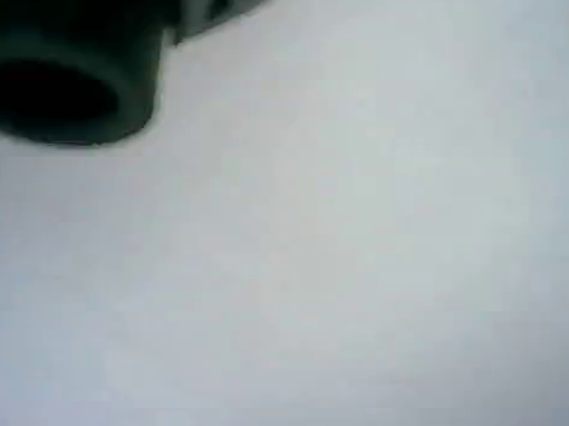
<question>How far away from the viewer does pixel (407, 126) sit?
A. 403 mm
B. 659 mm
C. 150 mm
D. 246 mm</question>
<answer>D</answer>
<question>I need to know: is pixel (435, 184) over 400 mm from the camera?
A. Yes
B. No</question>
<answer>B</answer>
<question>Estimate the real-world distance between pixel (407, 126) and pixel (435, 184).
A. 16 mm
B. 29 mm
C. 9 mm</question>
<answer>B</answer>
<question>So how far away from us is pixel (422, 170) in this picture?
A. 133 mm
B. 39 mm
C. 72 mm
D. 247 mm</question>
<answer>D</answer>
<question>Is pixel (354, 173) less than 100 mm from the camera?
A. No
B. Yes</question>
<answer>A</answer>
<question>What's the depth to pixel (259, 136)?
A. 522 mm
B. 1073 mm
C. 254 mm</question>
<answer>C</answer>
